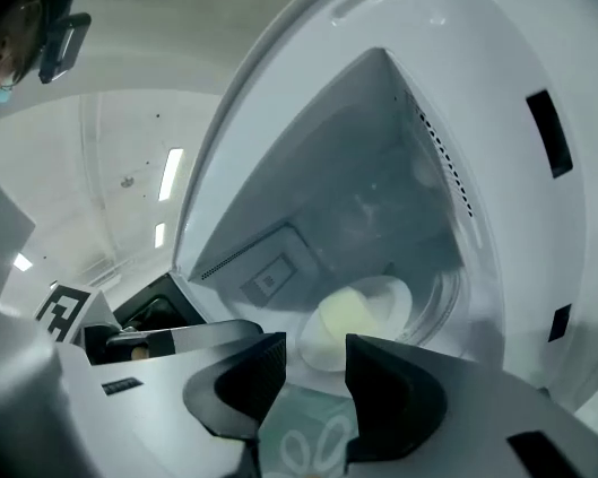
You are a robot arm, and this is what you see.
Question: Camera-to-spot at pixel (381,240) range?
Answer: 28.6 cm.

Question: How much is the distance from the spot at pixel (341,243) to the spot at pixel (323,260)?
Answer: 6.3 cm.

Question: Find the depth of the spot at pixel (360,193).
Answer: 27.8 cm.

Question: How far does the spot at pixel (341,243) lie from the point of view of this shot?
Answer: 33.9 cm.

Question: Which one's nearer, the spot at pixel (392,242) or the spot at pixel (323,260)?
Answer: The spot at pixel (392,242).

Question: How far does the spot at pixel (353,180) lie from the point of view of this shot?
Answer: 27.3 cm.

